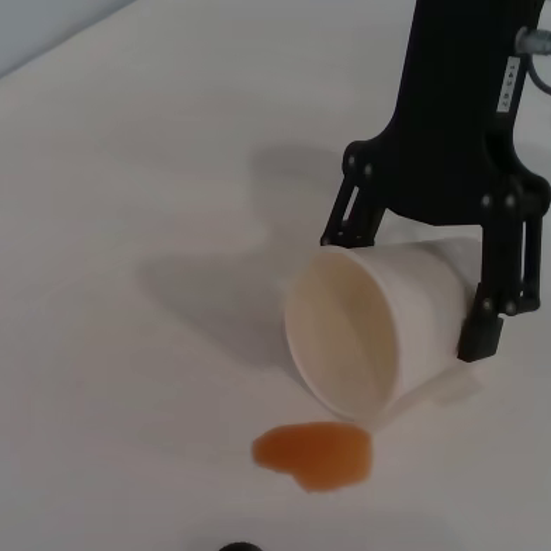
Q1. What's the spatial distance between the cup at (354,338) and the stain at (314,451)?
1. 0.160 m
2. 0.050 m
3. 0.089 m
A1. 2

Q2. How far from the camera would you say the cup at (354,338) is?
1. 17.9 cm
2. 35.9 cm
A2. 2

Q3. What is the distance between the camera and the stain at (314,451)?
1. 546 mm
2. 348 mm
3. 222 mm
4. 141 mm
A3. 2

